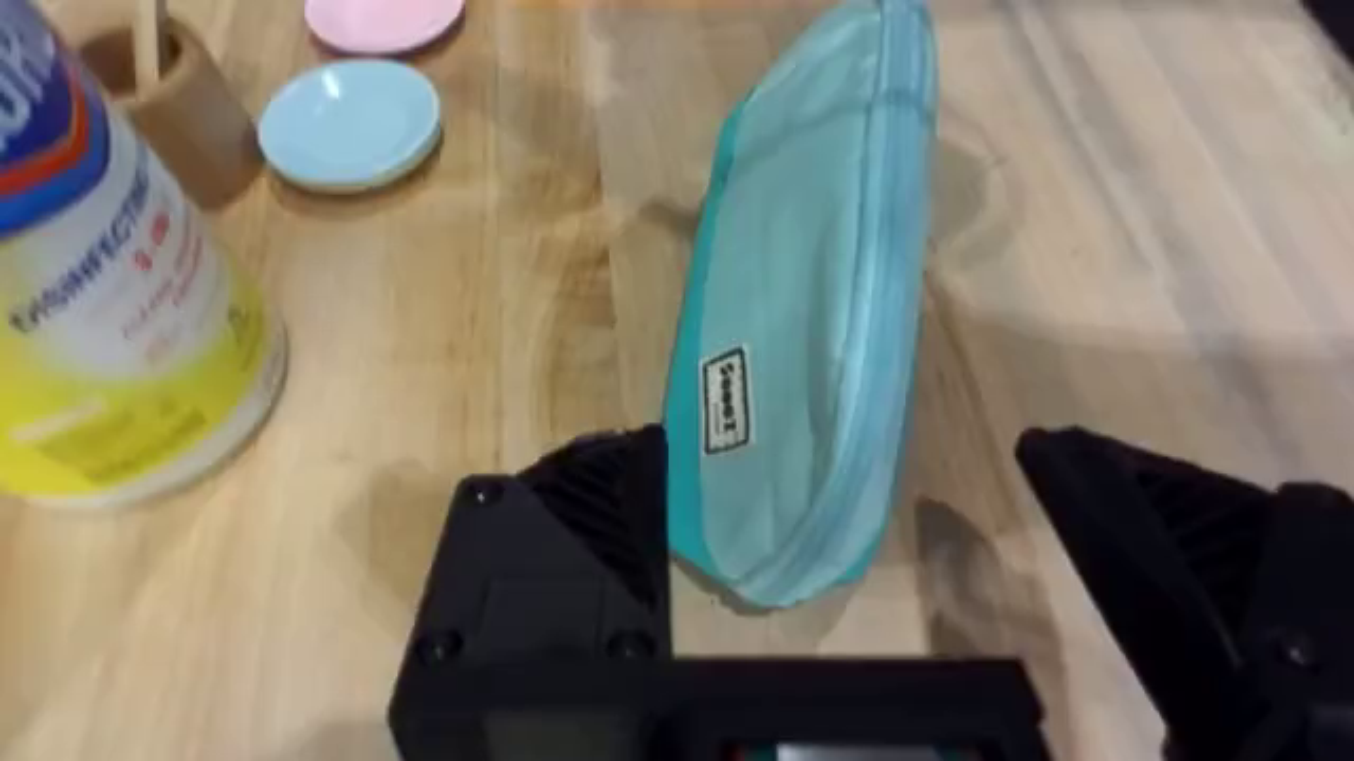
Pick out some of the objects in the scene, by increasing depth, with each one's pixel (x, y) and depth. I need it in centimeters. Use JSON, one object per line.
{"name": "teal pencil case", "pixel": [788, 398], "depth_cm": 21.4}
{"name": "yellow disinfecting wipes canister", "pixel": [136, 354], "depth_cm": 22.2}
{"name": "wooden cup", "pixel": [189, 117], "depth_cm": 30.5}
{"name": "light blue plate", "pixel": [354, 125], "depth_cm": 34.7}

